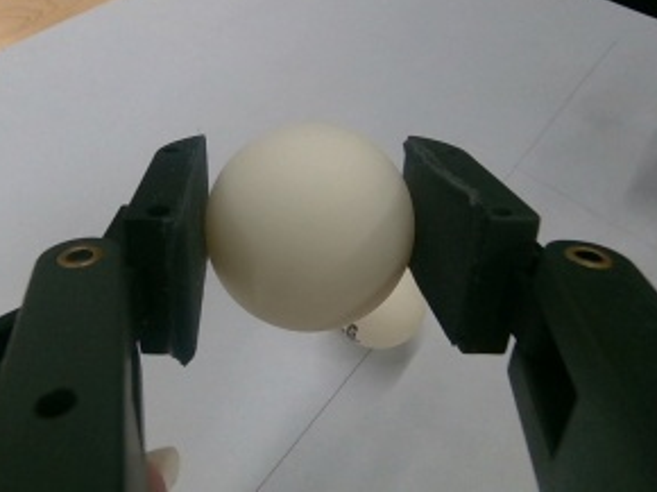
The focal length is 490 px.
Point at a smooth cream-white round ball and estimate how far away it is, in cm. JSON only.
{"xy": [309, 202], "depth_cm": 9.6}
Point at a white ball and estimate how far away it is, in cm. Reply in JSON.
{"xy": [388, 327], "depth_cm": 19.4}
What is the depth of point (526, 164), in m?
0.30
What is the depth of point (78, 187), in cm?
26.0
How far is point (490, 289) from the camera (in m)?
0.08
